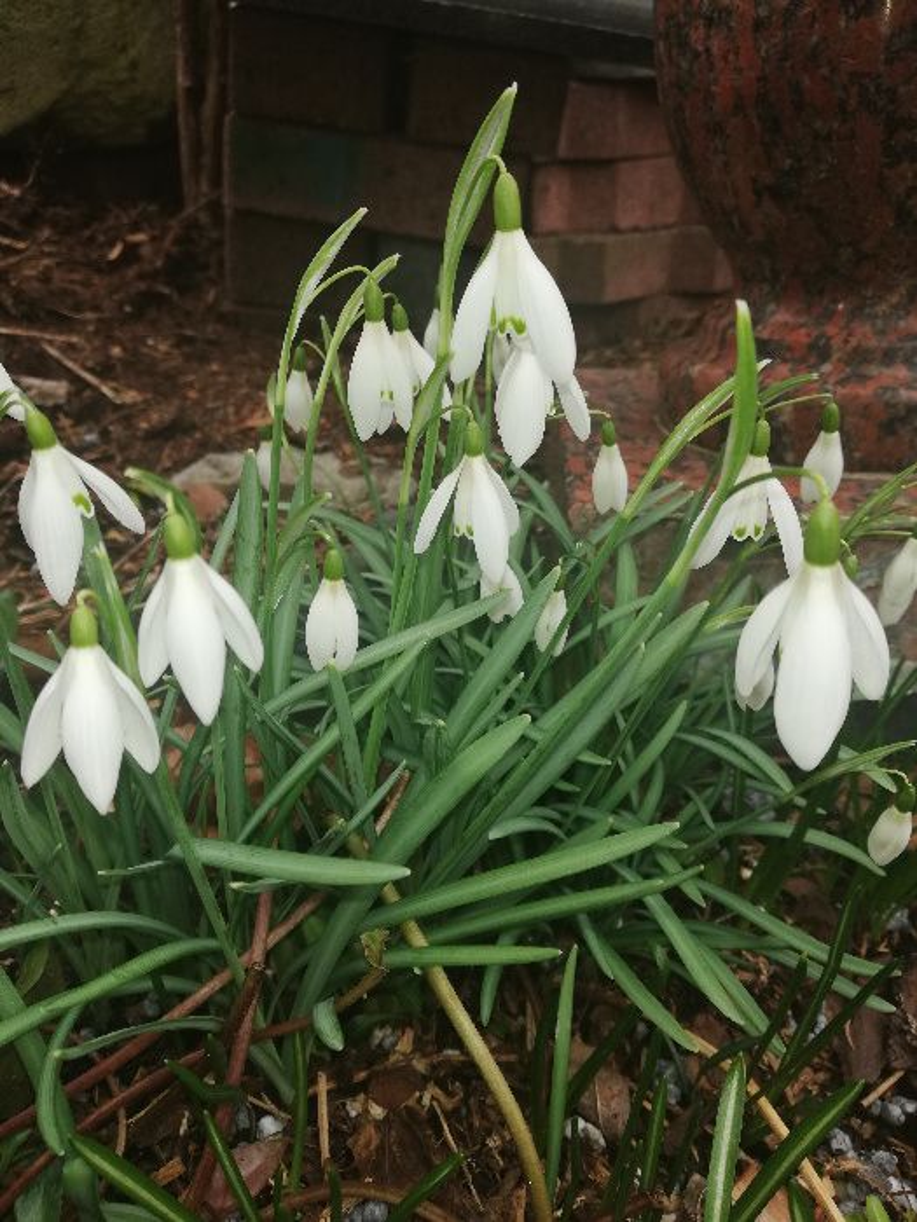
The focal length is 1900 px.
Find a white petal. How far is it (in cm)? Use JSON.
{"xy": [813, 667], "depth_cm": 23.3}
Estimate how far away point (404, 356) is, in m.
0.284
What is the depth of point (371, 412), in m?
0.284
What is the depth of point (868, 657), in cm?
24.6
